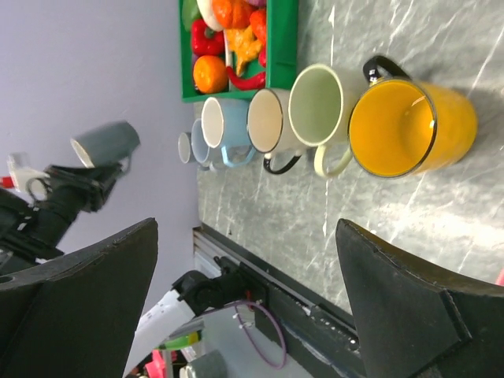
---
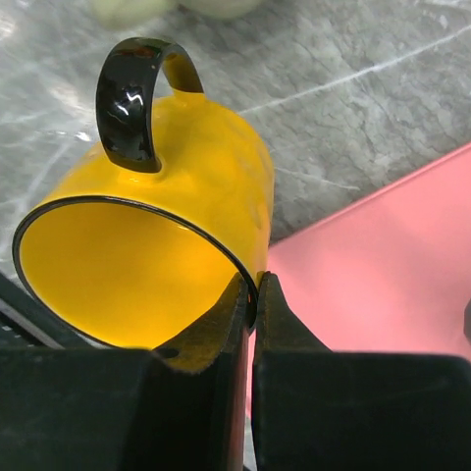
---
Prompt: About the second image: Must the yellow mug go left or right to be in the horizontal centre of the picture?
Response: right

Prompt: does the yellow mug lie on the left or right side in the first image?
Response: right

